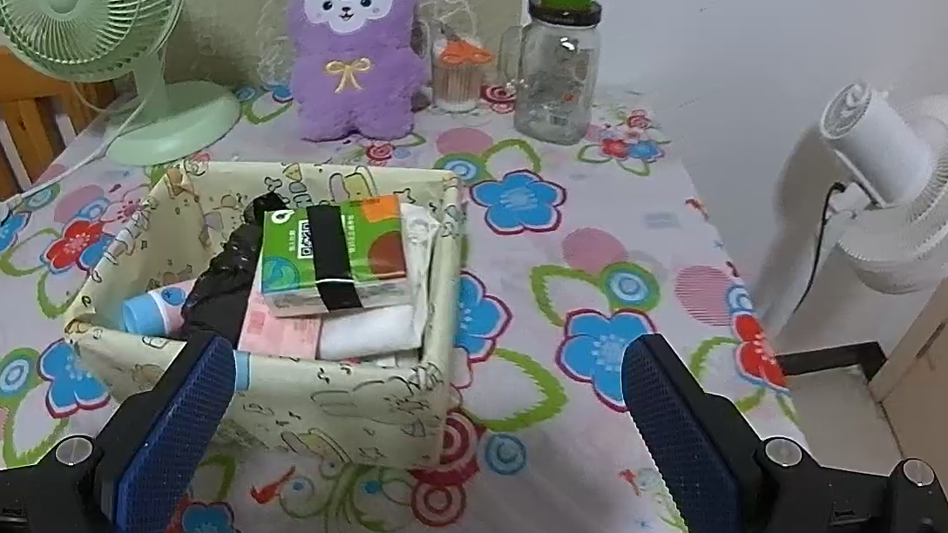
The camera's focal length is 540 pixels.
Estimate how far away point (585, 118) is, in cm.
52.2
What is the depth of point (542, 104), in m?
0.517
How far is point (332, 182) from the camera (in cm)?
33.6
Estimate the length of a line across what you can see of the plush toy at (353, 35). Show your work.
Physical span ≈ 12.6 cm
Edges: (291, 38), (412, 33)
Apparent span = √((412 − 291)² + (38 − 33)²) = 121 px
